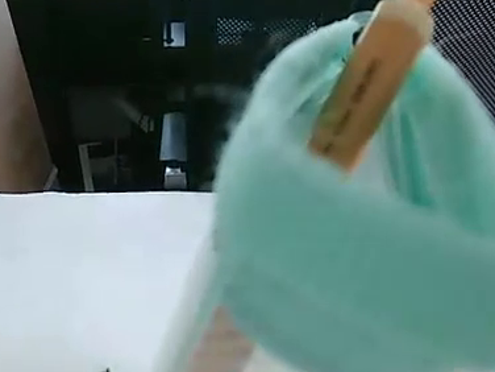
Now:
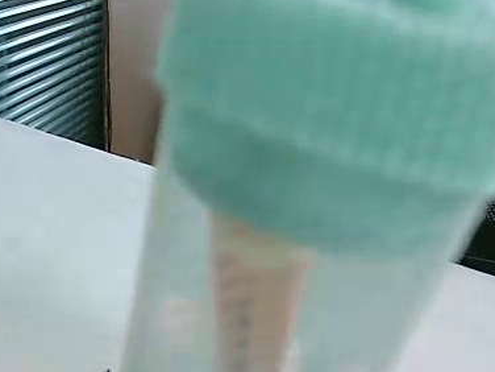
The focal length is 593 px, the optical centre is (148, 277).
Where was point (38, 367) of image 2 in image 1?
out of view
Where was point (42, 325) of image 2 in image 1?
out of view
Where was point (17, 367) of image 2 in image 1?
out of view
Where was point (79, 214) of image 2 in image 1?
out of view
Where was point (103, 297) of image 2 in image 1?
out of view
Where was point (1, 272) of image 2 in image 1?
out of view
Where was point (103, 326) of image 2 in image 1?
out of view
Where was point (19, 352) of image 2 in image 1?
out of view
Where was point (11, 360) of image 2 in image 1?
out of view
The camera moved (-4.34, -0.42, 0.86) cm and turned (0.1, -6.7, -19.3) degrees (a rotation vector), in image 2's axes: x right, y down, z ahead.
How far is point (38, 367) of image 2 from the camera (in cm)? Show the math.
In image 1: out of view, so can't triangulate
Estimated depth ~ 29.6 cm
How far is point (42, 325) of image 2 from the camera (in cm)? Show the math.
In image 1: out of view, so can't triangulate
Estimated depth ~ 32.1 cm
